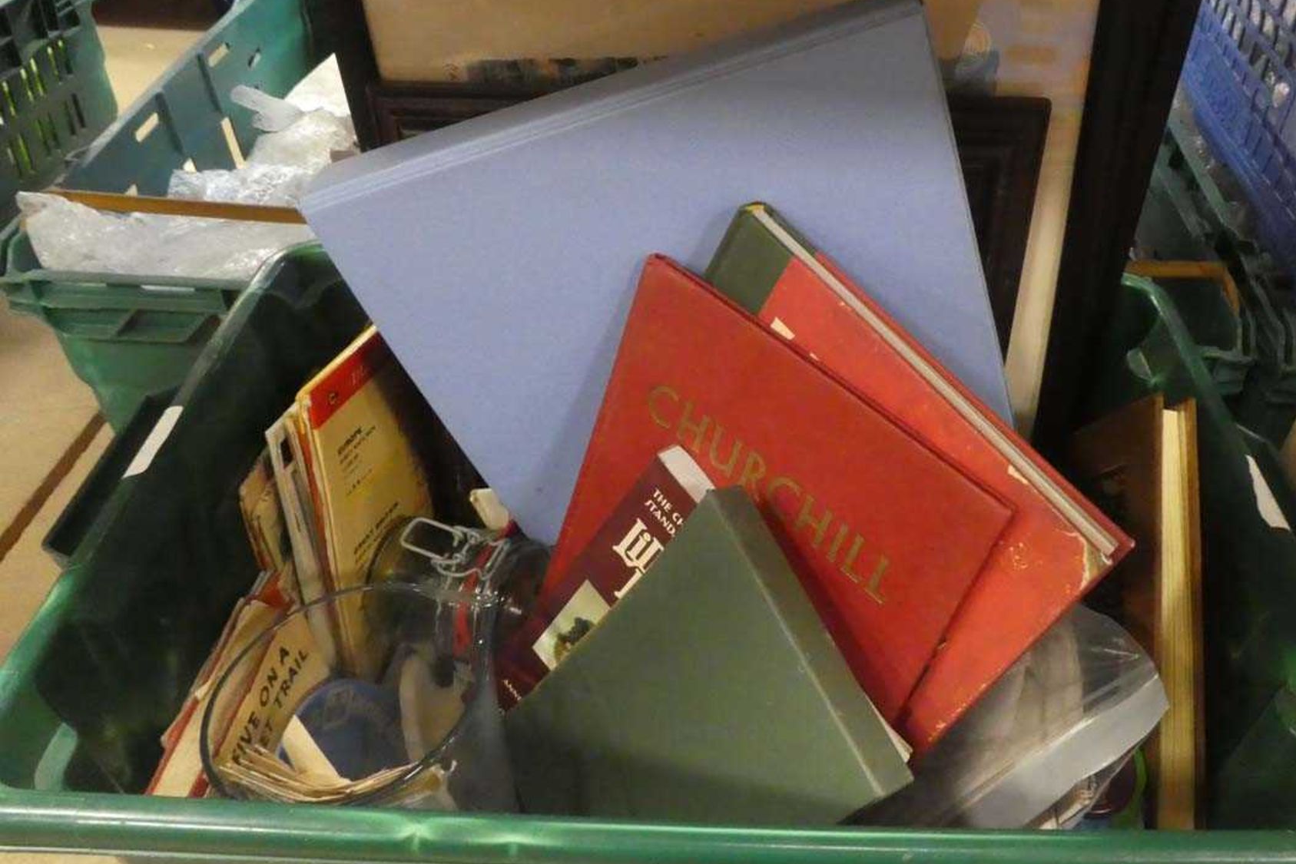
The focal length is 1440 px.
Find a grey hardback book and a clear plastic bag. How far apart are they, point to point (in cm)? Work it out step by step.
Grey hardback book: pixel (633, 188), depth ≈ 69.0 cm
Clear plastic bag: pixel (1039, 734), depth ≈ 64.9 cm
Offset across the image ≈ 31.3 cm
Depth offset = 69.0 − 64.9 = 4.1 cm
Straight-line distance = √(offset across the image² + depth offset²) = √(31.3² + 4.1²) = 31.6 cm
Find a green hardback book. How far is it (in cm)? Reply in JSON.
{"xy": [705, 696], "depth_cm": 64.8}
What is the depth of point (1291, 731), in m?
0.631
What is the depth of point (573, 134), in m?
0.670
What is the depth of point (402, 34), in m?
0.733
